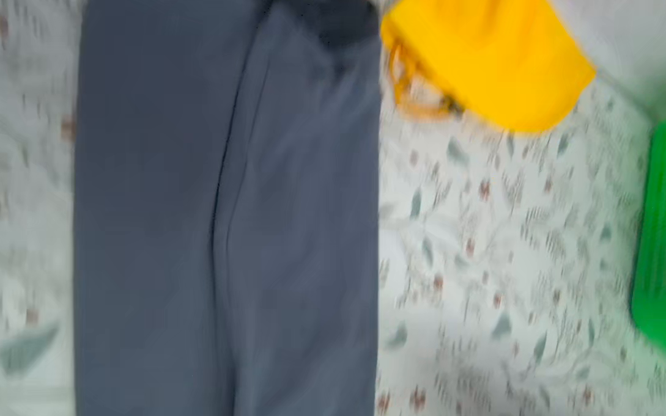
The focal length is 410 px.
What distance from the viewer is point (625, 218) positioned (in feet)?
1.757

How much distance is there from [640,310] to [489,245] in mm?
243

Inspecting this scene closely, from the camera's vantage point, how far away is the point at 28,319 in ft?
0.658

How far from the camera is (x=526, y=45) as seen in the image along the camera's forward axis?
44.8 centimetres

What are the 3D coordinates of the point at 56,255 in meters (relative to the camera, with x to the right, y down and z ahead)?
(-0.154, 0.025, 0.213)

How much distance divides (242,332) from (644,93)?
65.0 cm

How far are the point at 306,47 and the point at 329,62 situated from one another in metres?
0.022

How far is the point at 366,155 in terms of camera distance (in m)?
0.341

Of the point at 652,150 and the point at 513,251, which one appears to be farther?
the point at 652,150

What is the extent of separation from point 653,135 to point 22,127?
0.718m

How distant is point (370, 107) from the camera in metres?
0.352

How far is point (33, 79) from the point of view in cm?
22.6

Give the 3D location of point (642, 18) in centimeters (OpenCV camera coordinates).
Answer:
(36.1, -20.6, 54.0)

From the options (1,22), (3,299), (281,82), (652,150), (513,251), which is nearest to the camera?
(3,299)

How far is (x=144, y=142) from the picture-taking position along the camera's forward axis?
9.87 inches

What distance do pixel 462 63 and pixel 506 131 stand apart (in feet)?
0.302

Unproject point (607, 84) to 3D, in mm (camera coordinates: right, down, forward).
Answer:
(347, -145, 574)

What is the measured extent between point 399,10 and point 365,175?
0.146 metres

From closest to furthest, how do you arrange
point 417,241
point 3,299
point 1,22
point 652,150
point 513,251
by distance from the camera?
point 3,299 < point 1,22 < point 417,241 < point 513,251 < point 652,150

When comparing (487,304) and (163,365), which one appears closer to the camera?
(163,365)

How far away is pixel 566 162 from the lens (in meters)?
0.489

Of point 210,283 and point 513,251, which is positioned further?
point 513,251

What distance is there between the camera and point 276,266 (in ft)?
0.918
